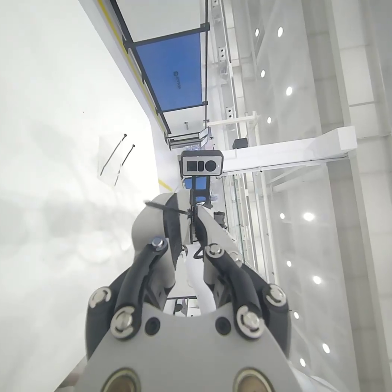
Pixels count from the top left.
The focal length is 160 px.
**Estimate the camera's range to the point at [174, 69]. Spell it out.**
One hundred seventy-three centimetres

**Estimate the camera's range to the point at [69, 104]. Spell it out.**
Twenty-four centimetres

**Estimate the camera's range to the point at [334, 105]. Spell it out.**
Three hundred nine centimetres

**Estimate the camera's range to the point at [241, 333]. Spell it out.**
Five centimetres

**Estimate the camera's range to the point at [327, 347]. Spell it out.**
Three hundred eighteen centimetres

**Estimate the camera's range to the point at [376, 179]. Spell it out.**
Two hundred fifty-seven centimetres

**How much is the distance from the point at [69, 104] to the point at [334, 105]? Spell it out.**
Four hundred twelve centimetres

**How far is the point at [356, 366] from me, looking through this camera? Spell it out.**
Two hundred seventy-five centimetres

